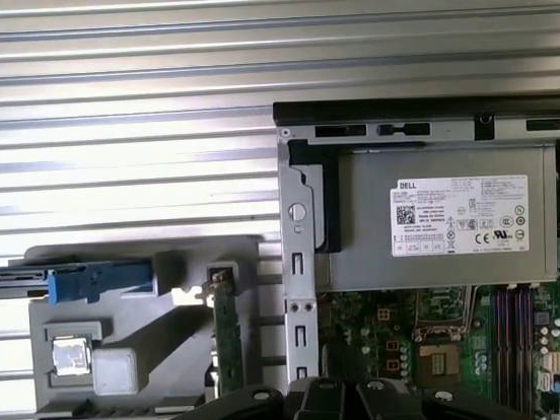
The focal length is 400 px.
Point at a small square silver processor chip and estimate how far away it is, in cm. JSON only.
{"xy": [71, 350], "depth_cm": 36.4}
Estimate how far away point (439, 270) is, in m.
0.225
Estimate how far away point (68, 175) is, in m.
0.375
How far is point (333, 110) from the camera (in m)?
0.209
